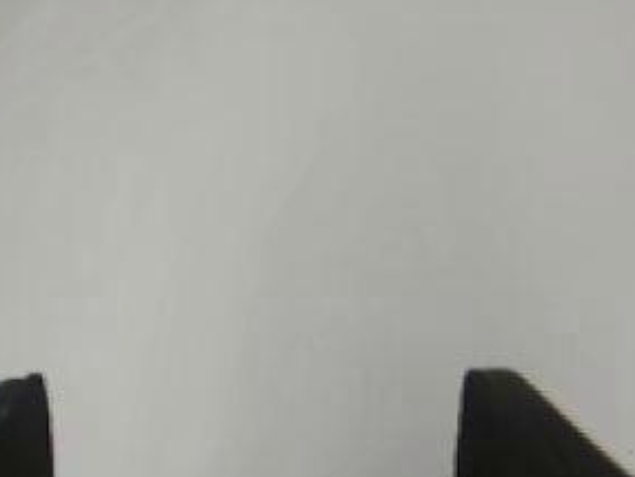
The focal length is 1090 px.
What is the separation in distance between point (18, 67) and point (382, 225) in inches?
6.36

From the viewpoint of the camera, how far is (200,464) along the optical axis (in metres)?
0.345

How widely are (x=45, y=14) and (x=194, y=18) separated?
0.062 m

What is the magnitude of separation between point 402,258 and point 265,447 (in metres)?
0.087

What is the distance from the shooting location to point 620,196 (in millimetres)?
412

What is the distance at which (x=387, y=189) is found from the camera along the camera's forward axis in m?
0.409

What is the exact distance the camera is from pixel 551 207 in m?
0.408

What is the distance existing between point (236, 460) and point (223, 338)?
44mm

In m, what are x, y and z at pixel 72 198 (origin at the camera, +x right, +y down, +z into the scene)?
(-0.091, -0.015, 0.400)

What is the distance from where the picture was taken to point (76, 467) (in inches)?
13.47

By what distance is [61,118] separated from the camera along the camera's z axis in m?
0.420

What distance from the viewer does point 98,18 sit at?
0.452m

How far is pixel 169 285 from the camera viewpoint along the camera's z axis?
38.1 centimetres

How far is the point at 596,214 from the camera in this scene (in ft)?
1.335

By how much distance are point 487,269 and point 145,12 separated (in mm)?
182

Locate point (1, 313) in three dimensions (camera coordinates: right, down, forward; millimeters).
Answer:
(-109, 26, 371)

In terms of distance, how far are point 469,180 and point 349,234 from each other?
0.171 ft

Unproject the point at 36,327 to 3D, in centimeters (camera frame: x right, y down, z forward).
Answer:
(-9.6, 3.0, 36.9)
